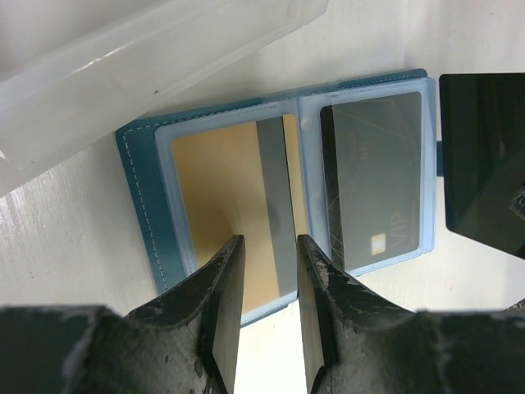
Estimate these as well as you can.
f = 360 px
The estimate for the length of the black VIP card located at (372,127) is 0.08 m.
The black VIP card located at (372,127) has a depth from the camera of 0.17 m.
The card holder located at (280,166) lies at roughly 0.15 m from the camera.
